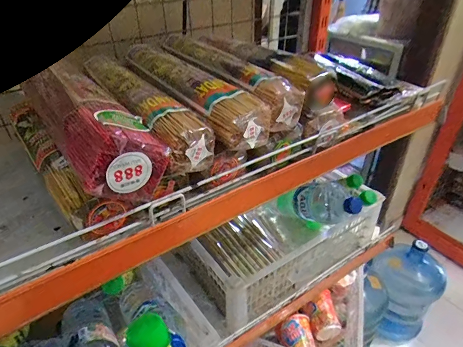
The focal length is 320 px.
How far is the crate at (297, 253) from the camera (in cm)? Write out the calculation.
Endpoints: (208, 291), (383, 195)
Real size ≈ 44.7 cm
Apparent size = sqrt((383 - 208)^2 + (291 - 195)^2) = 200 px
Depth = focal length * real size / apparent size = 320 * 44.7 / 200 = 71.5 cm
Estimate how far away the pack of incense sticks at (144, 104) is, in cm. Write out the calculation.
Endpoints: (103, 55), (200, 171)
Real size ≈ 18.9 cm
Apparent size = sqrt((200 - 103)^2 + (171 - 55)^2) = 151 px
Depth = focal length * real size / apparent size = 320 * 18.9 / 151 = 40.1 cm
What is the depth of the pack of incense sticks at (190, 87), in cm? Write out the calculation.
Endpoints: (138, 44), (265, 144)
Real size ≈ 21.1 cm
Apparent size = sqrt((265 - 138)^2 + (144 - 44)^2) = 162 px
Depth = focal length * real size / apparent size = 320 * 21.1 / 162 = 41.7 cm
